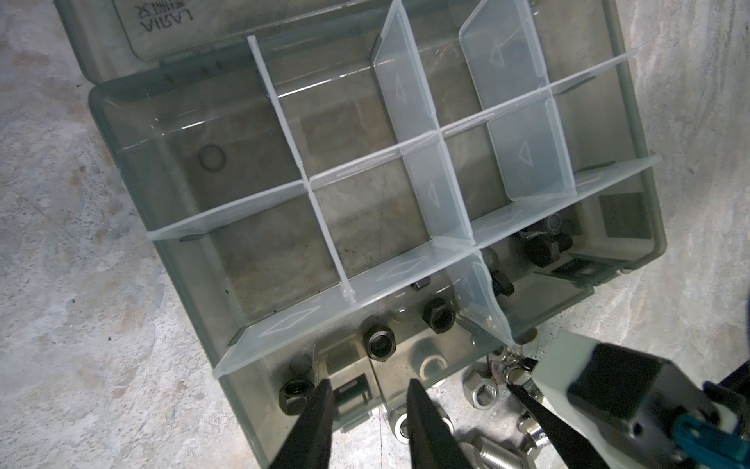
In image terms, which way, right or left, should the gripper shift to go from the small dark nut at (295,391) over to the small round nut at (480,388)?
1. right
2. left
1.
Would pushing the small dark nut at (295,391) toward the small round nut at (480,388) send it rightward in this image?
1. no
2. yes
2.
